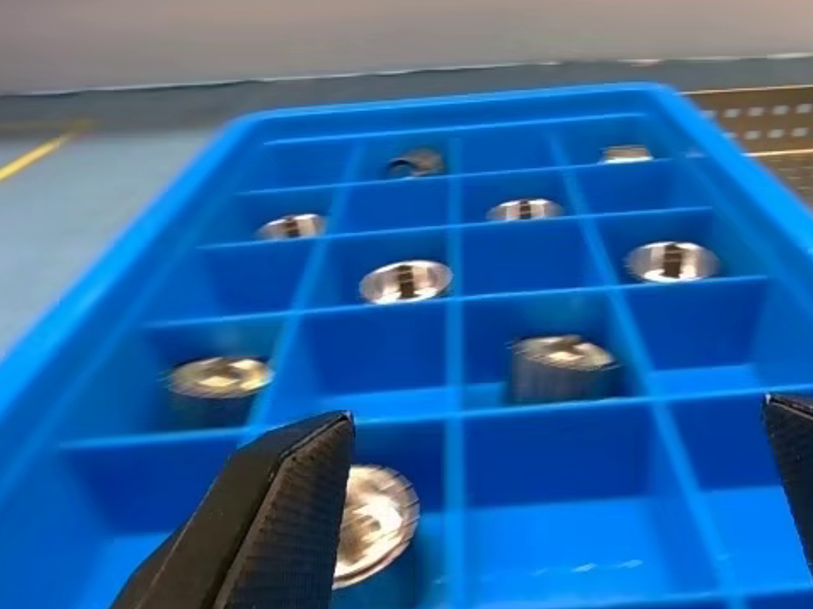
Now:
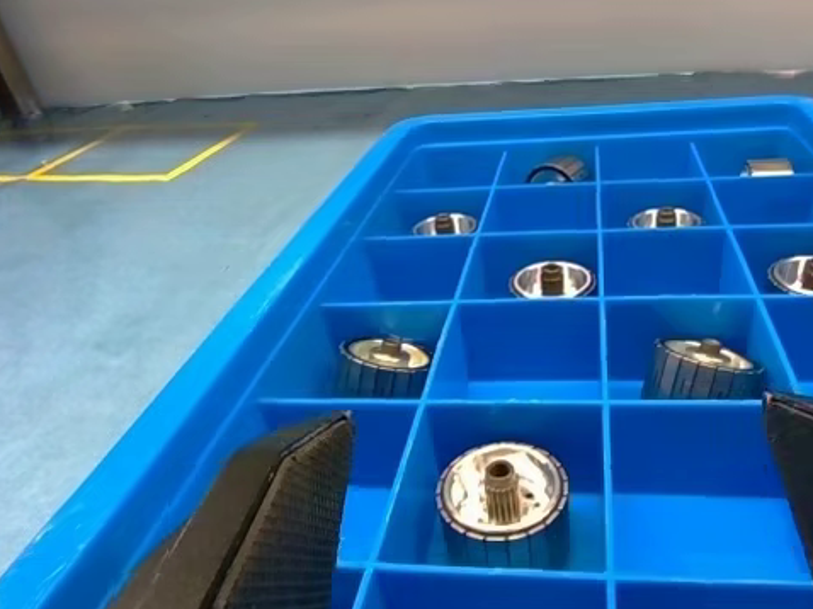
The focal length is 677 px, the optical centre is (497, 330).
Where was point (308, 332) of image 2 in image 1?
[126, 357]
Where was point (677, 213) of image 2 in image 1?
[537, 204]
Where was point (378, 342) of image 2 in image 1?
[205, 364]
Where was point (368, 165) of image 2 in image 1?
[200, 165]
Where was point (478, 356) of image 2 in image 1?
[323, 371]
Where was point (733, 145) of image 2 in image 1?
[590, 132]
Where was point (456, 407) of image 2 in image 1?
hidden
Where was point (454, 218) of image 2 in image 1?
[304, 220]
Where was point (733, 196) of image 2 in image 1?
[591, 184]
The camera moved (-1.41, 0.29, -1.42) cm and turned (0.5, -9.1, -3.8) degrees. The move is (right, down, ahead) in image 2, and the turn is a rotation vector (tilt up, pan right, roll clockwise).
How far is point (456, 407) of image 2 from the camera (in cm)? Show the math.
Match in image 1: hidden, so can't triangulate
Estimated depth: about 18.7 cm
